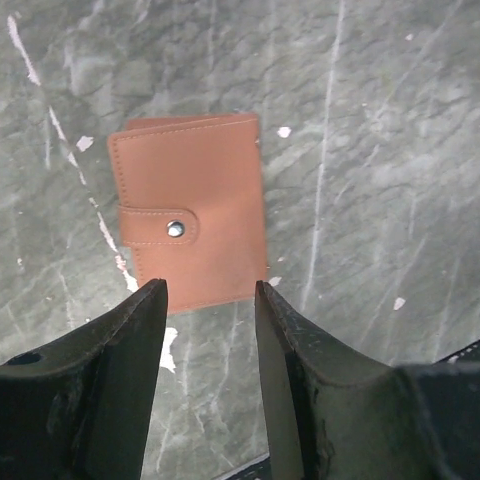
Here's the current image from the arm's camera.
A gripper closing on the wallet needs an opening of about 78 millimeters.
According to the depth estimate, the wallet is 204 millimeters from the camera.
